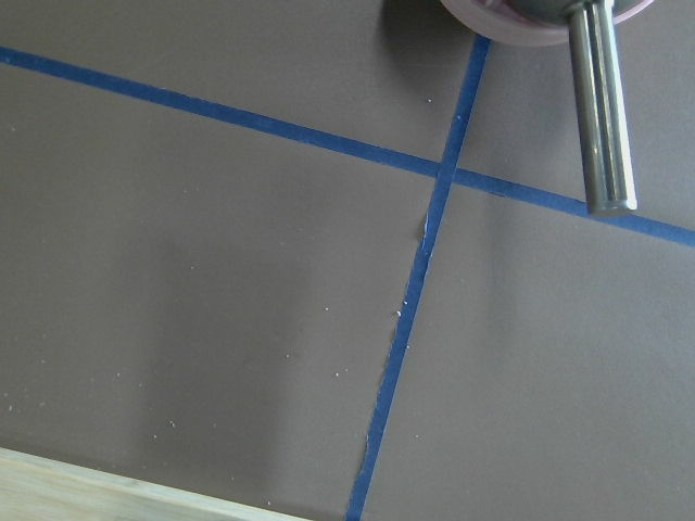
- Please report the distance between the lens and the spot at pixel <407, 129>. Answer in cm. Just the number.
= 32.3
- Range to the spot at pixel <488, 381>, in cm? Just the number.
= 32.8
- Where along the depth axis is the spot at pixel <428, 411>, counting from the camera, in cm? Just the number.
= 32.8
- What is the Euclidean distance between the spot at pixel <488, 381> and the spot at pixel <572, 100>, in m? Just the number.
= 0.190
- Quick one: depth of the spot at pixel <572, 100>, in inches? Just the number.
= 12.7
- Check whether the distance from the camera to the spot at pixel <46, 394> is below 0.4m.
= Yes
